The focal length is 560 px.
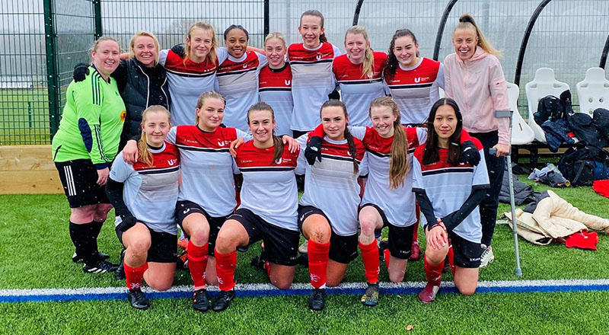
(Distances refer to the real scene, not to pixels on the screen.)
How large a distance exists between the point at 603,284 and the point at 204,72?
3370 mm

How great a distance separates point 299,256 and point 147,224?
1.37 metres

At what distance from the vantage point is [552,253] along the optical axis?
4699mm

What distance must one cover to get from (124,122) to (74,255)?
1.18m

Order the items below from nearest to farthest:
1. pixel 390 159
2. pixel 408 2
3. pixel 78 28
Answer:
pixel 390 159
pixel 78 28
pixel 408 2

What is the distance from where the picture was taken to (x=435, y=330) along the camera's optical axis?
334 centimetres

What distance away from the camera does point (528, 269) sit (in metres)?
4.32

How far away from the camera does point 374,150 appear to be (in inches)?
155

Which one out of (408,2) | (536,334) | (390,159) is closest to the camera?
(536,334)

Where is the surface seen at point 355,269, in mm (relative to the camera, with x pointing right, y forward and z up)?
(393, 4363, -794)

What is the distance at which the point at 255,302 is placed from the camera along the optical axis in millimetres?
3725

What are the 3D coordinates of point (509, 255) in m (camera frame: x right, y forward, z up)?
(1.71, 4.68, -0.73)

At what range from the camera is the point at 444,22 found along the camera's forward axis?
852cm

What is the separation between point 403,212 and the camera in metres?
3.90

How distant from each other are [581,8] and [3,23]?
8488 millimetres

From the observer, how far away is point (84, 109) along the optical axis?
395 centimetres

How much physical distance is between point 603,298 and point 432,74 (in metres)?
2.00

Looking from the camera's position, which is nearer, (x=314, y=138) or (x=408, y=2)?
(x=314, y=138)

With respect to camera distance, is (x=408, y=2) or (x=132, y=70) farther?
(x=408, y=2)

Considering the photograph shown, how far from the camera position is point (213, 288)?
402cm

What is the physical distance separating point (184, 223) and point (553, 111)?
6771 mm

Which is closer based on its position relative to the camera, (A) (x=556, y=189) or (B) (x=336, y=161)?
(B) (x=336, y=161)

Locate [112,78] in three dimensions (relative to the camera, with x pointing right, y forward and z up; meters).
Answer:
(-1.44, 4.21, 0.66)
